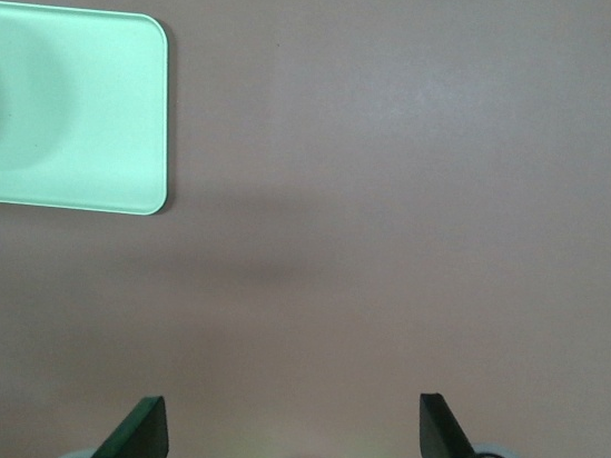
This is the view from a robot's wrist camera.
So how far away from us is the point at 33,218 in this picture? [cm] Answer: Approximately 64.8 centimeters.
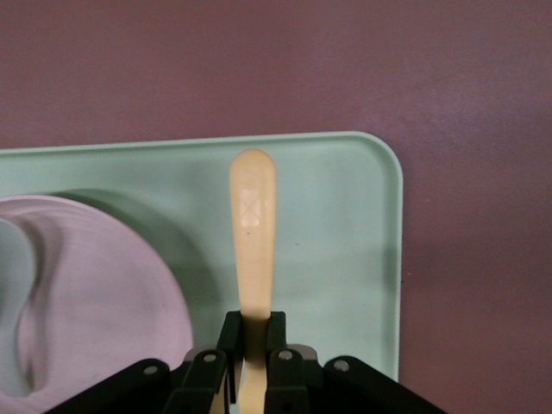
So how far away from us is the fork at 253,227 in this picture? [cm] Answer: Approximately 12.7 centimeters.
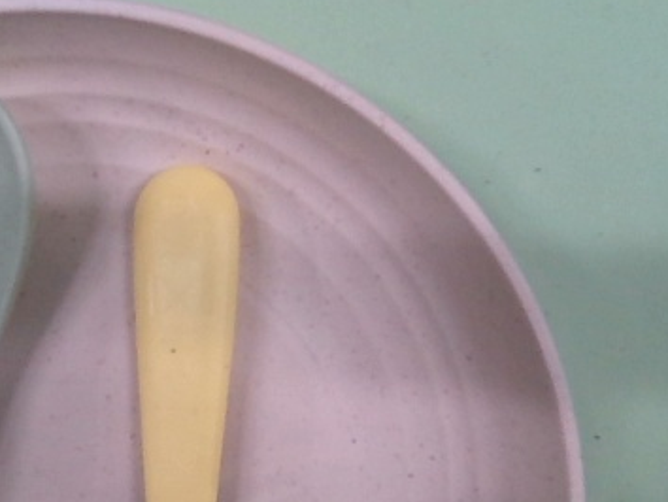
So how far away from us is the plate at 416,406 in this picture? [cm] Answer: Approximately 16.0 centimeters.
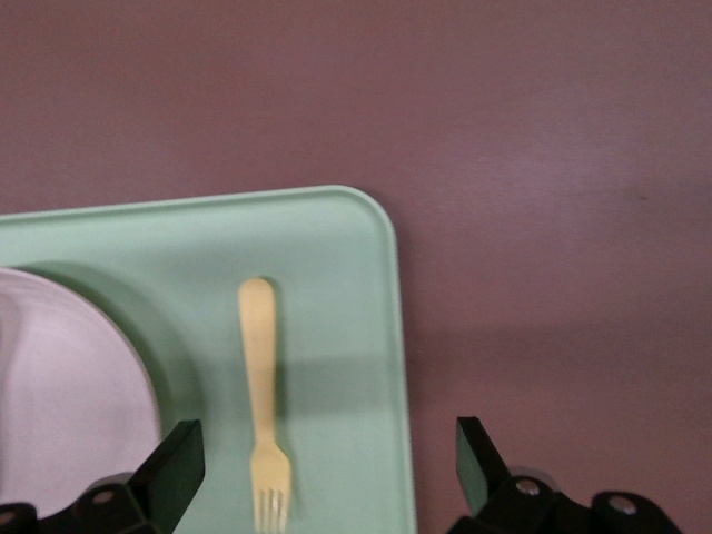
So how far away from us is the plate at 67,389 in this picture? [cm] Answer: Approximately 27.4 centimeters.
